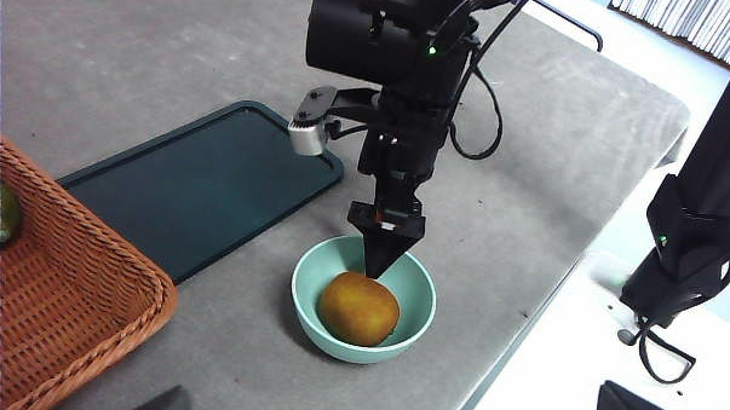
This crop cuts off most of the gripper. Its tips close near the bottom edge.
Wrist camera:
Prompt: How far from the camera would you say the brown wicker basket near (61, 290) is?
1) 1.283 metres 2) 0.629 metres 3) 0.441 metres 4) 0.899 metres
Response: 3)

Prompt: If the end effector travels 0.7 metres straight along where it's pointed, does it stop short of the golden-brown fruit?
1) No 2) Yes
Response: 1)

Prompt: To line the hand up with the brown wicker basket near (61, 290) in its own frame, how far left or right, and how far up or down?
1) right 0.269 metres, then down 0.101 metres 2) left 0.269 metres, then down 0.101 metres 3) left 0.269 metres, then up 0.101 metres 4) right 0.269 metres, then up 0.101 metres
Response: 2)

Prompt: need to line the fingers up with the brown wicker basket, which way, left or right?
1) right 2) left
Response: 2)

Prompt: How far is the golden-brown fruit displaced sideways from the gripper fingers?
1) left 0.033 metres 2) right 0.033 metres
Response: 1)

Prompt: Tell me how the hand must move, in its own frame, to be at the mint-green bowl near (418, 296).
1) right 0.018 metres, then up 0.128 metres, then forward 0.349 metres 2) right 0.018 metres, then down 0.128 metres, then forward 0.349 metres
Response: 2)

